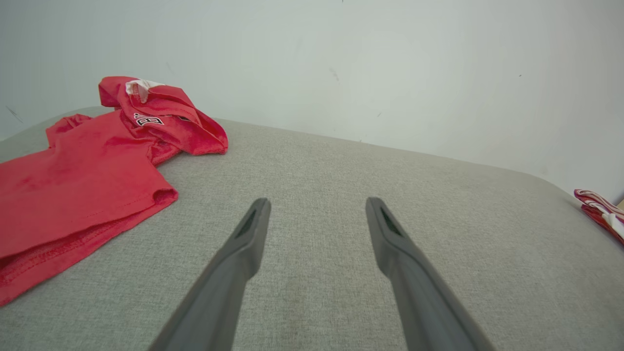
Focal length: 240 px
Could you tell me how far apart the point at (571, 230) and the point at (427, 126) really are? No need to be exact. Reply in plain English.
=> Straight-line distance, the point at (571, 230) to the point at (427, 126): 0.44 m.
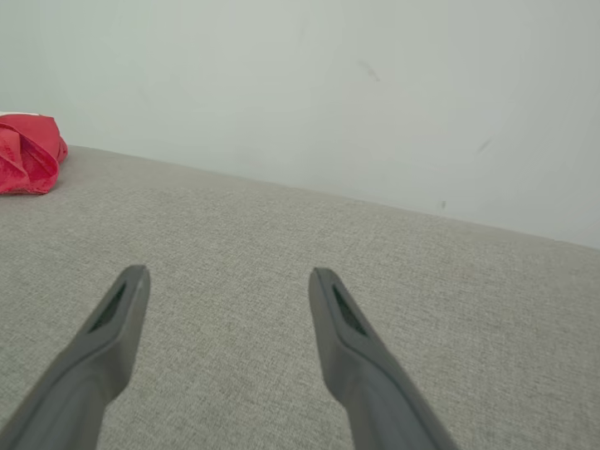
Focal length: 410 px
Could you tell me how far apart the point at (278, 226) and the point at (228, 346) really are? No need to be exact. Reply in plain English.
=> Straight-line distance, the point at (278, 226) to the point at (228, 346): 0.13 m.
